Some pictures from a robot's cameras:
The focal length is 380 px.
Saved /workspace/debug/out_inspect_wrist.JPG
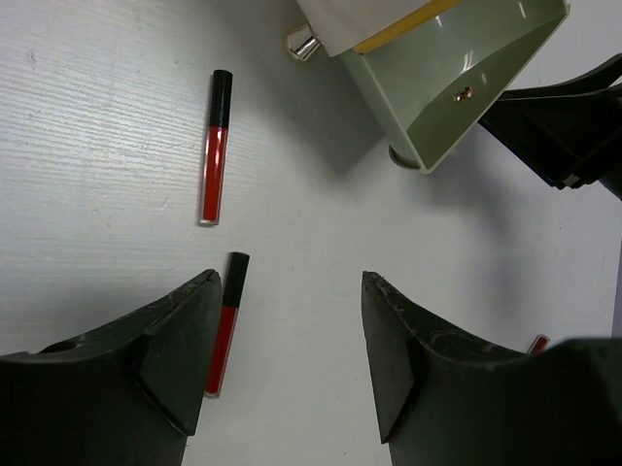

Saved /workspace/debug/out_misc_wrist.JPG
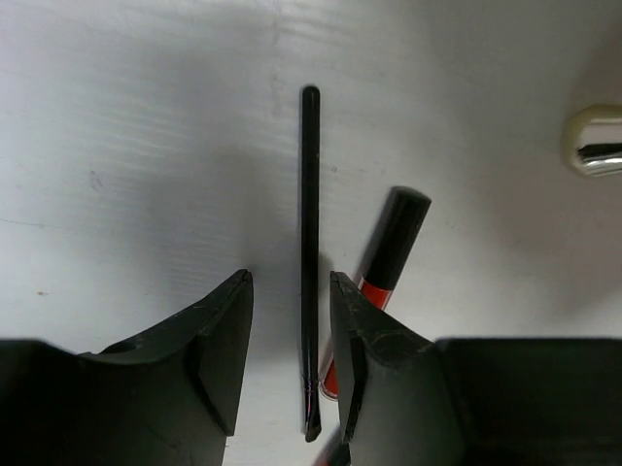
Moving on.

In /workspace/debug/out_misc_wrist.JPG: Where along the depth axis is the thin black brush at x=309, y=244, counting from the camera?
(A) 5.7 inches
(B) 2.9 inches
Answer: (A) 5.7 inches
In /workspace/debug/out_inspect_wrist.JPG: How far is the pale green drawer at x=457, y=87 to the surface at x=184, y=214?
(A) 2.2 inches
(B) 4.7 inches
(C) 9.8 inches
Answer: (C) 9.8 inches
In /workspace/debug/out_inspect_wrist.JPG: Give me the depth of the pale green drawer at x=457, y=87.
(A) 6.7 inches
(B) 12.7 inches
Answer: (B) 12.7 inches
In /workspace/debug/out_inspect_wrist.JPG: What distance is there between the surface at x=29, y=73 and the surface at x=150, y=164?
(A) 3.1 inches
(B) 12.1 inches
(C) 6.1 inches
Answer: (A) 3.1 inches
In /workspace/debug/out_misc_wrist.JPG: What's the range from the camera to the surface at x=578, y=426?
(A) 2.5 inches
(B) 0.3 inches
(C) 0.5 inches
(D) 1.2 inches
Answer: (D) 1.2 inches
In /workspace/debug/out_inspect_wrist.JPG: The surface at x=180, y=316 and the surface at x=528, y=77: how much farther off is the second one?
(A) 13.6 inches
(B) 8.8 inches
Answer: (A) 13.6 inches
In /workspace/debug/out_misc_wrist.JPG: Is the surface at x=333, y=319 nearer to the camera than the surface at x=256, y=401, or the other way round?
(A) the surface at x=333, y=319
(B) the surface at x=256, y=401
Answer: (A) the surface at x=333, y=319
